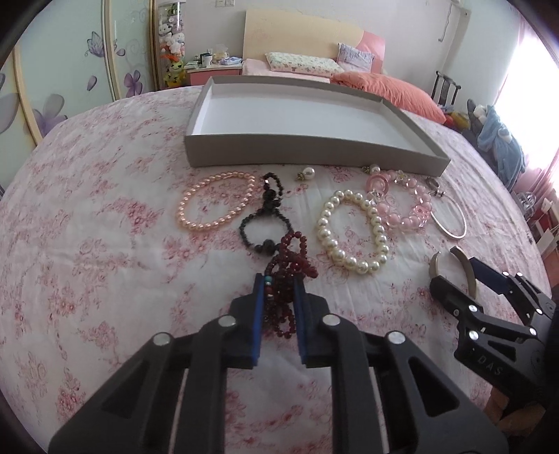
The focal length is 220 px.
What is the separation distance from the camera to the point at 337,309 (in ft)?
0.410

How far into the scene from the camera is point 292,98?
30.6 centimetres

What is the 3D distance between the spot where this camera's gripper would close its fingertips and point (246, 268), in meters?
0.023

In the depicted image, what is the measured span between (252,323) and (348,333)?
0.037m

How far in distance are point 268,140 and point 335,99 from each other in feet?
0.805

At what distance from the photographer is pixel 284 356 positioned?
0.345 ft

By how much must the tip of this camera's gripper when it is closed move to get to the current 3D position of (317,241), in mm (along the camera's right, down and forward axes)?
(28, -25, 23)

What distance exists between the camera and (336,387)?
0.049m

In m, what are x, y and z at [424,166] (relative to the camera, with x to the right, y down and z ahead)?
(0.184, -0.077, 0.218)

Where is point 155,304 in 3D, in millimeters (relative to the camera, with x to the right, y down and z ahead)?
(-76, 47, 111)

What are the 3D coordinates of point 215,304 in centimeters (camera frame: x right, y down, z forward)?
(-3.8, 4.6, 11.8)

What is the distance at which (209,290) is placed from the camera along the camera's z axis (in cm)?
12.2

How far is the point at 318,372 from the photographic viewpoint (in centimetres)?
10.1

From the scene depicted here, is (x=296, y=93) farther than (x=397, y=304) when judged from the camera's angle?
Yes

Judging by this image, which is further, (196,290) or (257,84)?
(257,84)

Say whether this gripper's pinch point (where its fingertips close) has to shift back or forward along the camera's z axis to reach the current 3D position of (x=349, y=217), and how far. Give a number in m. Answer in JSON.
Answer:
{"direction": "forward", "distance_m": 0.040}

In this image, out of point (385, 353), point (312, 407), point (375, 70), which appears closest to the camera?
point (385, 353)

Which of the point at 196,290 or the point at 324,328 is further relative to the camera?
the point at 196,290

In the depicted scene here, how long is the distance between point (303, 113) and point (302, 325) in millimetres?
282

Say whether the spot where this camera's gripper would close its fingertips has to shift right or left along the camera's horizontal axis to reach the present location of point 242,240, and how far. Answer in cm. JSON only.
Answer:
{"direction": "left", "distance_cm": 2.5}

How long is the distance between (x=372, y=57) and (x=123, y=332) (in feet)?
8.505

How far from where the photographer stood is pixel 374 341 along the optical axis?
0.069m

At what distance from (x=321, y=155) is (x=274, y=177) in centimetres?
6.6

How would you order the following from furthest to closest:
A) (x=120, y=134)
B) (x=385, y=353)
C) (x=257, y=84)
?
1. (x=257, y=84)
2. (x=120, y=134)
3. (x=385, y=353)

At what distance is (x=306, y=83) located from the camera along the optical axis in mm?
304

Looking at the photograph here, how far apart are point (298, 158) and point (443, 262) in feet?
0.563

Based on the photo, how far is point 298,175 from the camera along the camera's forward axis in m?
0.187
